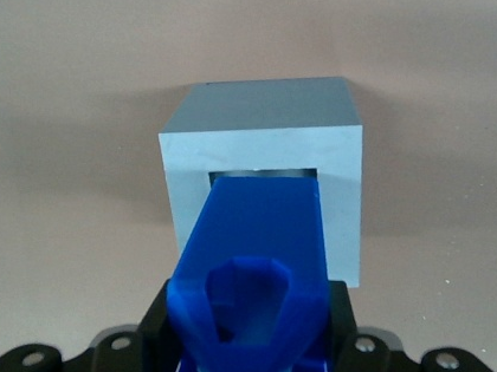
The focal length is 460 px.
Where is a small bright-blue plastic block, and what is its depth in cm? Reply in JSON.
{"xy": [250, 287], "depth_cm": 14.3}
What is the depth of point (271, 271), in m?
0.140
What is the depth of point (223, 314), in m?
0.131
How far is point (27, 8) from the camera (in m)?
0.254
